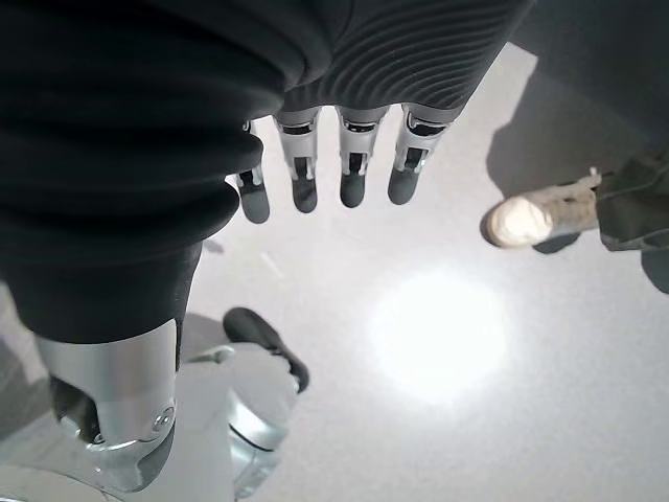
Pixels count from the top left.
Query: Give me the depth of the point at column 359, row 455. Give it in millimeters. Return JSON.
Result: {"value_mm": 560}
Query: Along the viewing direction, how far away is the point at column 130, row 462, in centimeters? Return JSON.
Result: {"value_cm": 6.7}
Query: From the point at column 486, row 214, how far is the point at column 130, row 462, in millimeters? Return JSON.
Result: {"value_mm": 660}
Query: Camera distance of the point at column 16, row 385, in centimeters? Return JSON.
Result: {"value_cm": 56.5}
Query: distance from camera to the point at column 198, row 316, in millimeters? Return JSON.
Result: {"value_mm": 595}
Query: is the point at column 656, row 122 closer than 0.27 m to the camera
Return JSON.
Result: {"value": false}
